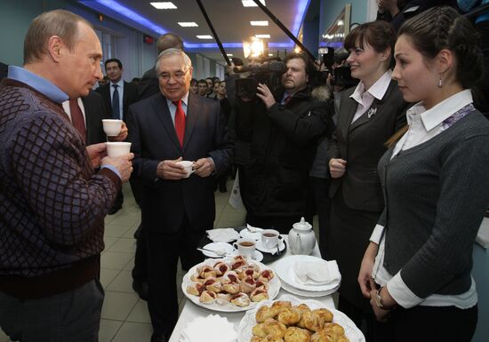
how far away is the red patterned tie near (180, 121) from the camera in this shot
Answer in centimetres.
261.2 cm or so.
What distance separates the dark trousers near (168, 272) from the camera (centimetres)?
About 261.5 cm.
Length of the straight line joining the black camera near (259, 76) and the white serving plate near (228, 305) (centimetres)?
Estimated: 160.7 cm.
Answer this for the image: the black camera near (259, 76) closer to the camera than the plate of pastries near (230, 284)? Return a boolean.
false
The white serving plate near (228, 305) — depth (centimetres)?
Roughly 173.8 cm from the viewpoint.
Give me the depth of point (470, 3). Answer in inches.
Looks like 79.3 in.
